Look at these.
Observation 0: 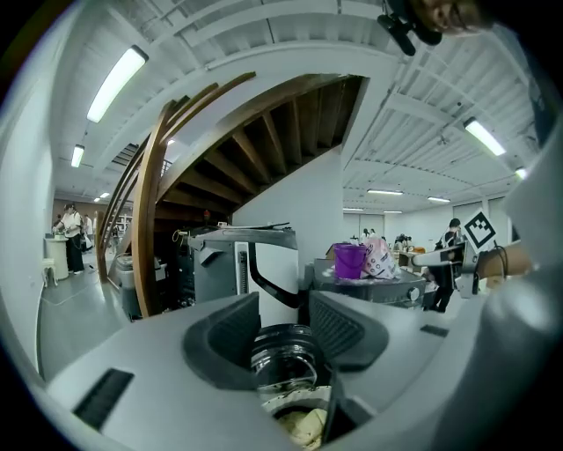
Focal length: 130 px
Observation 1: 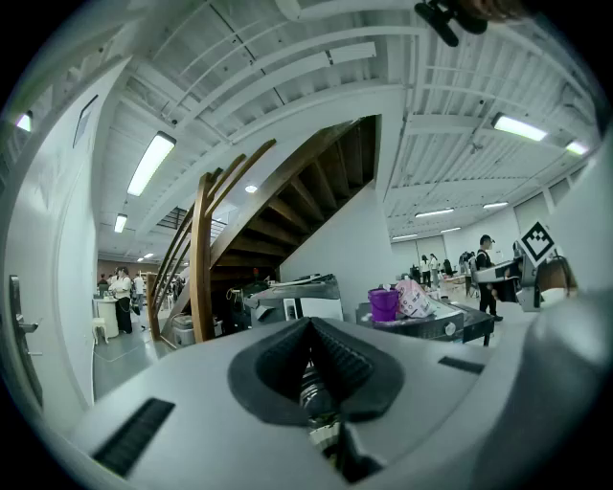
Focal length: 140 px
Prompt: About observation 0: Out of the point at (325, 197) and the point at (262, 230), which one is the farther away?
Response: The point at (325, 197)

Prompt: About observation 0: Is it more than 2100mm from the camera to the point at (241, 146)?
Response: No

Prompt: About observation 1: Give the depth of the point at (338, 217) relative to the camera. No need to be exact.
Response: Approximately 2137mm

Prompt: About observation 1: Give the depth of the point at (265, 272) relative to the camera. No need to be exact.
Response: Approximately 2322mm

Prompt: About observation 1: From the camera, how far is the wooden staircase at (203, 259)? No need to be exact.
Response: Approximately 1230mm

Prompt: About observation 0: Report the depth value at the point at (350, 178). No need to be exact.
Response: Approximately 3172mm

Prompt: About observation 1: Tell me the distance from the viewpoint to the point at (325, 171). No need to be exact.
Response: Approximately 1437mm

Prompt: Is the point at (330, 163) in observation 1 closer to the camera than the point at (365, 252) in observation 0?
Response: No

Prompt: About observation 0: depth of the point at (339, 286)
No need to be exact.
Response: Approximately 530mm

